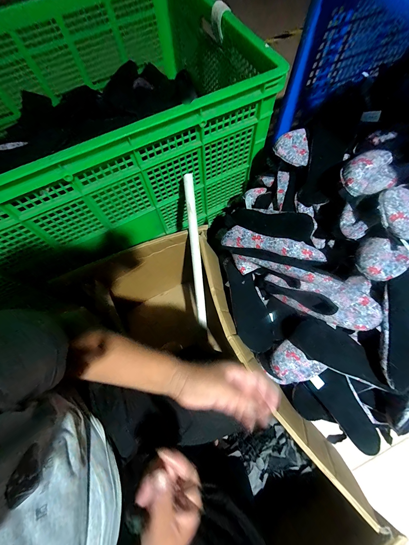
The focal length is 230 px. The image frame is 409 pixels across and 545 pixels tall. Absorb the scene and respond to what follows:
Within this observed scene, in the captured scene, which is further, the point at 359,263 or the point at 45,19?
the point at 45,19

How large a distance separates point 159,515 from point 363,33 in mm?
928

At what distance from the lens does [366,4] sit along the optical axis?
0.45m

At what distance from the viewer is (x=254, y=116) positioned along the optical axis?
1.806 feet

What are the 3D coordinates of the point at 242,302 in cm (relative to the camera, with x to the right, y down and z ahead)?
(10.3, 8.2, 62.3)

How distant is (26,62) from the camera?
2.323 ft

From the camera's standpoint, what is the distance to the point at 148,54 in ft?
2.90

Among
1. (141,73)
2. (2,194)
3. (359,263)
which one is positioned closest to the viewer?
(2,194)

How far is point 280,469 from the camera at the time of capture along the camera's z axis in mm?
580

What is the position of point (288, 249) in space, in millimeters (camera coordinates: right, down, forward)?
(190, -51, 512)

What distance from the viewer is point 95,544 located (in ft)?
0.95

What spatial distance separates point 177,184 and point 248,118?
23.3 cm

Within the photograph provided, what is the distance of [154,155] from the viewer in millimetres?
512

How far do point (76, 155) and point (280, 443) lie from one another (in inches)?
32.30

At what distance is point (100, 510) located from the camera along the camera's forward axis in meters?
0.30

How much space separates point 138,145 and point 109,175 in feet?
0.31

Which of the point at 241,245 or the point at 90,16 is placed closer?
the point at 241,245

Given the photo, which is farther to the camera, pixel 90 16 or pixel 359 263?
pixel 90 16

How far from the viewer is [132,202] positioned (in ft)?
1.95

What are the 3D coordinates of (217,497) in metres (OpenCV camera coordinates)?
(0.024, 0.400, 0.403)

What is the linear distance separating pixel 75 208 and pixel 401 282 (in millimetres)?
766

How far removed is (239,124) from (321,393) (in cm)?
68.2

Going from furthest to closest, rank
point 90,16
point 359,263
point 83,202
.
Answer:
point 90,16 > point 83,202 > point 359,263
